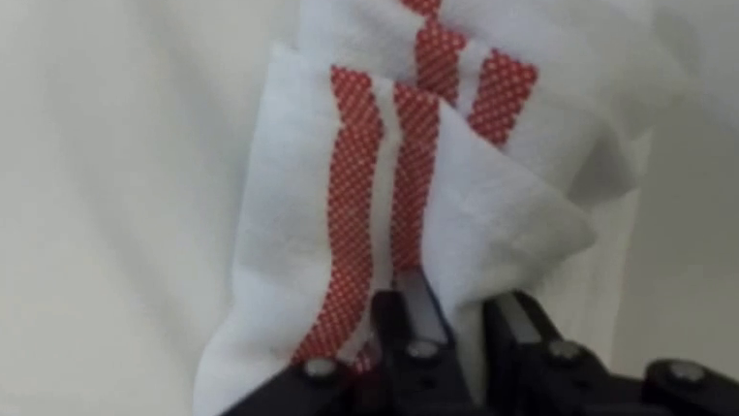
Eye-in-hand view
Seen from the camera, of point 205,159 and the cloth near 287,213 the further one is point 205,159.
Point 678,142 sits 18.0 centimetres from the camera.
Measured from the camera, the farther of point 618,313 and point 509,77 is point 618,313.
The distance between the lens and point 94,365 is 20.6 centimetres.
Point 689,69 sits 17.7 centimetres from the camera.
